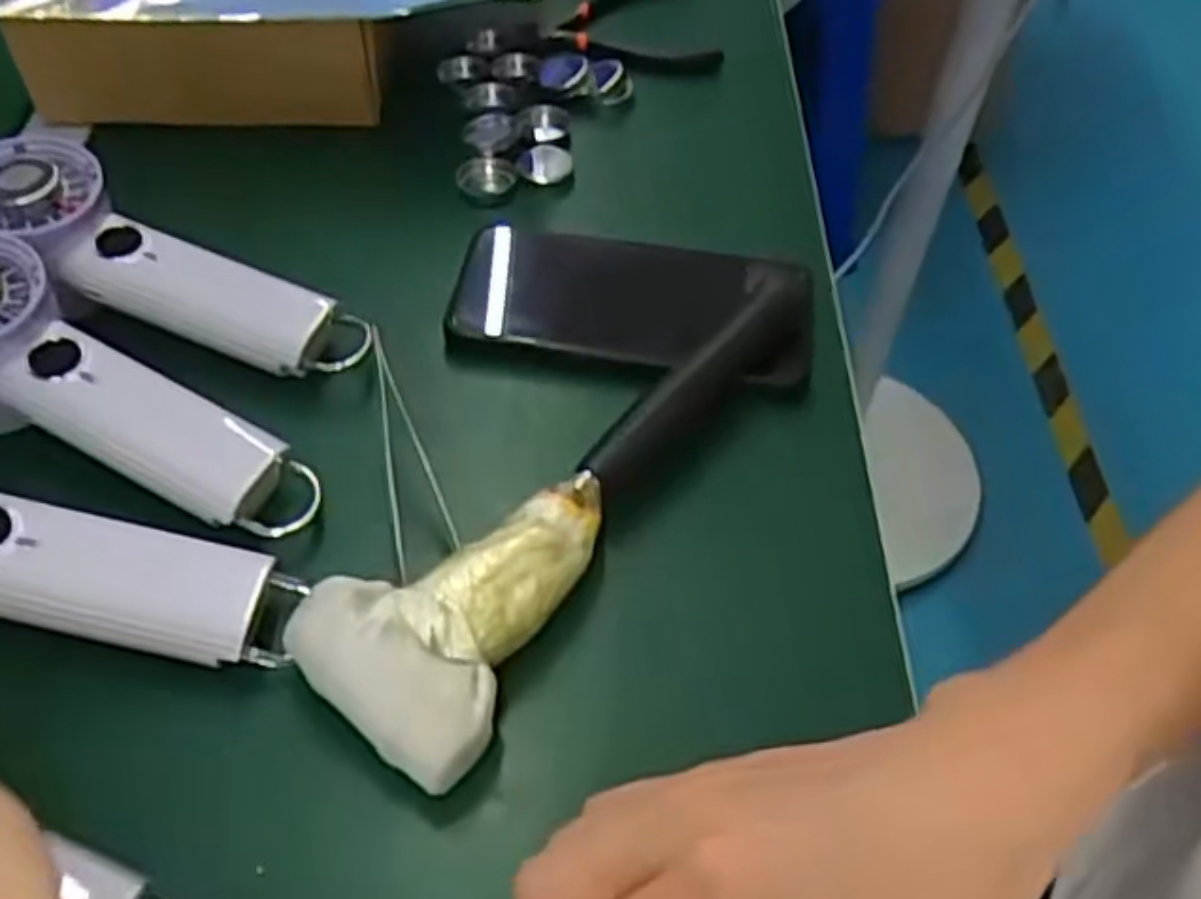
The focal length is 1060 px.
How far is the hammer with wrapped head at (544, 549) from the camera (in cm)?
40.2
